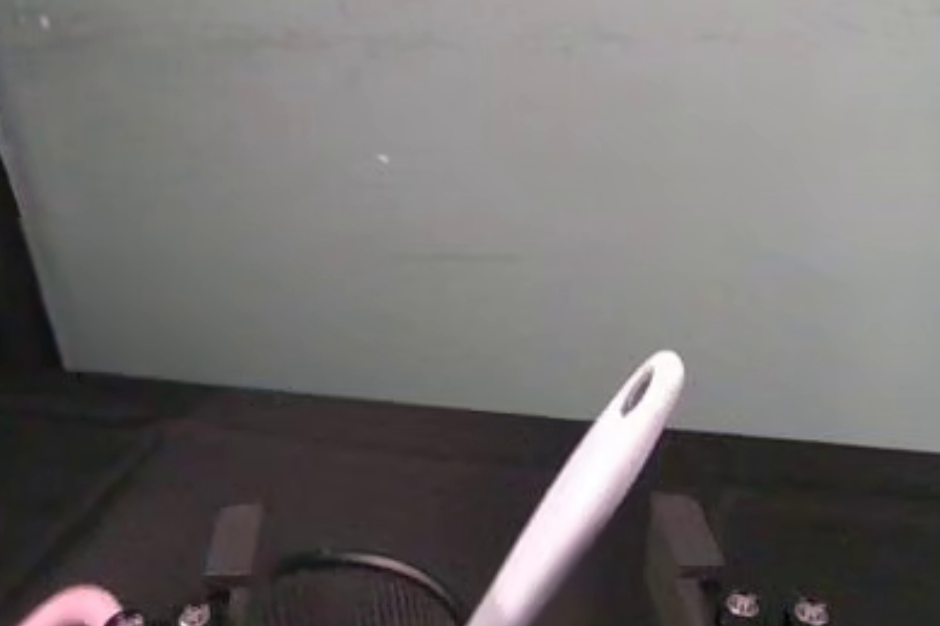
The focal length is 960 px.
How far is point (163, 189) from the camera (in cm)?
90.3
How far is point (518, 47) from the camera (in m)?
0.73
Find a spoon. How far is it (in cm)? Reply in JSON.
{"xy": [552, 545], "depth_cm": 19.2}
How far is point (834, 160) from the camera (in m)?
0.68
